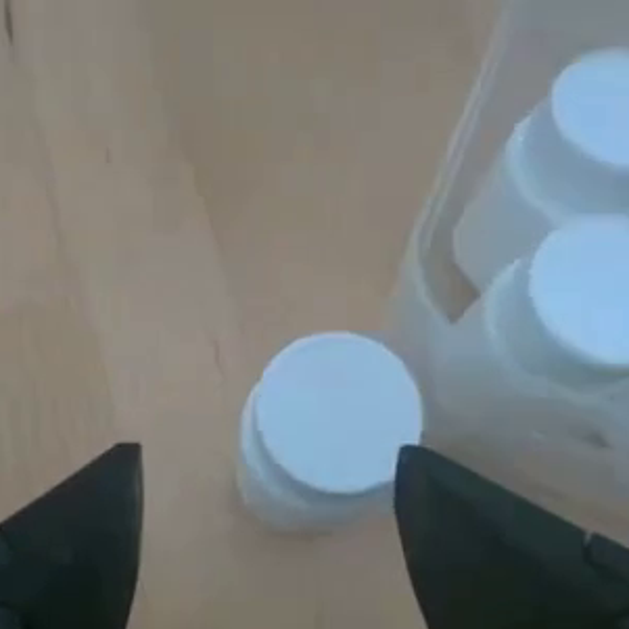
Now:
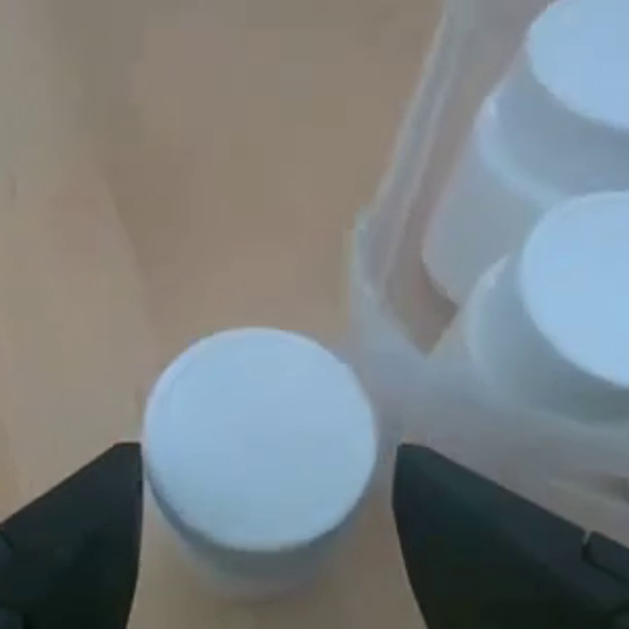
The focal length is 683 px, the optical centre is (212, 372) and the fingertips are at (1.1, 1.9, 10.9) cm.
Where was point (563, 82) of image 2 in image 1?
[576, 128]
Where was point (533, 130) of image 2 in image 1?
[552, 162]
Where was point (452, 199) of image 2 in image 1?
[481, 205]
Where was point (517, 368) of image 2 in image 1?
[521, 345]
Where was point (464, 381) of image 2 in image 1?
[481, 349]
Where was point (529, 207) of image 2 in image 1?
[542, 221]
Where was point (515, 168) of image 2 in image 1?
[534, 188]
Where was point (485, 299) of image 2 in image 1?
[501, 291]
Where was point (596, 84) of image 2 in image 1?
[601, 131]
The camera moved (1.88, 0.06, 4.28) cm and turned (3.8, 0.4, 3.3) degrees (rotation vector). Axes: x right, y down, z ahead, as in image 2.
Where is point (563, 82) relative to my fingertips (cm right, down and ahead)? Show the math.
Same point in image 1: (576, 128)
Lens distortion: small
Without the rotation = (576, 128) rotated by (-3.8, -0.4, -3.3) degrees = (549, 159)
Parallax in y = 159 − 82 = 77 px
Pixels from centre = 159 − 372 = -213 px
Depth = (focal length × move down − pixels from centre × move ahead) ÷ parallax = (683 × 0.06 − (-213) × 4.28) ÷ 77 = (40.98 − (-911.64)) ÷ 77 = 952.62 ÷ 77 = 12.4 cm
Right of the camera = (x − centre x) × depth ÷ focal length = (563 − 212) × 12.4 ÷ 683 = 6.4 cm
Down from the camera = (y − centre y) × depth ÷ focal length = (82 − 372) × 12.4 ÷ 683 = -5.3 cm
Offset = (right, down, depth) − fingertips = (6.4, -5.3, 12.4) − (1.1, 1.9, 10.9) = (5.3, -7.2, 1.5) cm
Would the fingertips close on that exact spot? no
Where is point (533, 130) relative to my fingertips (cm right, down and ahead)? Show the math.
Same point in image 1: (552, 162)
Lens distortion: small
Without the rotation = (552, 162) rotated by (-3.8, -0.4, -3.3) degrees = (529, 193)
Parallax in y = 193 − 130 = 63 px
Pixels from centre = 193 − 372 = -179 px
Depth = (focal length × move down − pixels from centre × move ahead) ÷ parallax = (683 × 0.06 − (-179) × 4.28) ÷ 63 = (40.98 − (-766.12)) ÷ 63 = 807.1 ÷ 63 = 12.8 cm
Right of the camera = (x − centre x) × depth ÷ focal length = (533 − 212) × 12.8 ÷ 683 = 6.0 cm
Down from the camera = (y − centre y) × depth ÷ focal length = (130 − 372) × 12.8 ÷ 683 = -4.5 cm
Offset = (right, down, depth) − fingertips = (6.0, -4.5, 12.8) − (1.1, 1.9, 10.9) = (4.9, -6.4, 1.9) cm
Would the fingertips close on that exact spot? no
